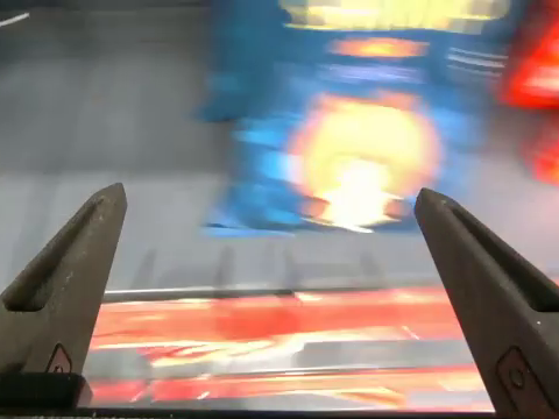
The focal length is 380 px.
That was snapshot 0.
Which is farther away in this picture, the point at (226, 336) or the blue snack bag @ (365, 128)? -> The point at (226, 336).
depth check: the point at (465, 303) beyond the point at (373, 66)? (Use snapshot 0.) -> No.
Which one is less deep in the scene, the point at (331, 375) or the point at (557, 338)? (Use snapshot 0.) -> The point at (557, 338).
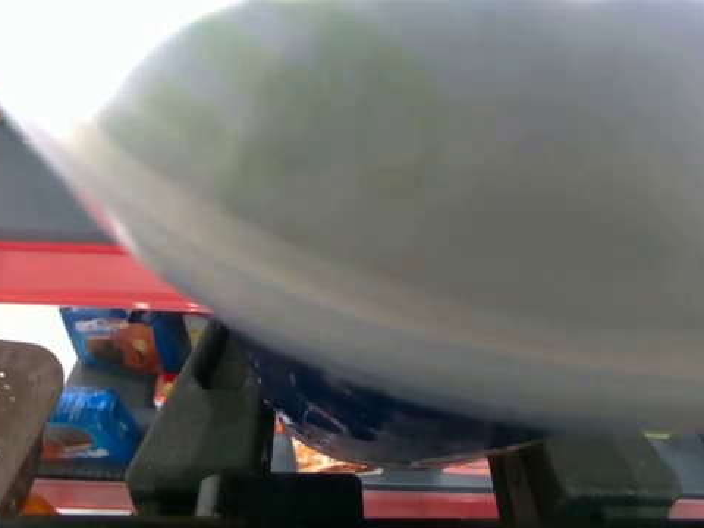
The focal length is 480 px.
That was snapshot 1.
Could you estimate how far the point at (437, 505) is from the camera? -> 554 millimetres.
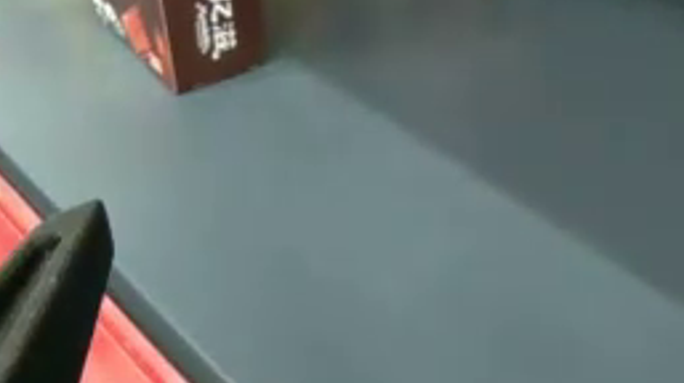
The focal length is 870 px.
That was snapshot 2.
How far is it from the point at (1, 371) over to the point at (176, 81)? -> 282 millimetres.
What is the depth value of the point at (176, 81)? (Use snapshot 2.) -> 362 millimetres.
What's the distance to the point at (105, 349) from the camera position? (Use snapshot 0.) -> 286 millimetres.
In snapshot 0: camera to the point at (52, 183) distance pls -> 325 millimetres.
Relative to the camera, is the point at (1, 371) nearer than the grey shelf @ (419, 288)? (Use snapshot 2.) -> Yes.
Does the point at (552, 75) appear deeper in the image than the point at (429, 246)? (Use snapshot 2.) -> Yes.
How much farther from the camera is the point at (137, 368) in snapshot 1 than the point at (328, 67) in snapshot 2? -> 271 millimetres.
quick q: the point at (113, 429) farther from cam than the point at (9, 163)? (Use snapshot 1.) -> Yes.
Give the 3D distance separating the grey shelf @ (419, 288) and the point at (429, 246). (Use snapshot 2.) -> 19 millimetres.
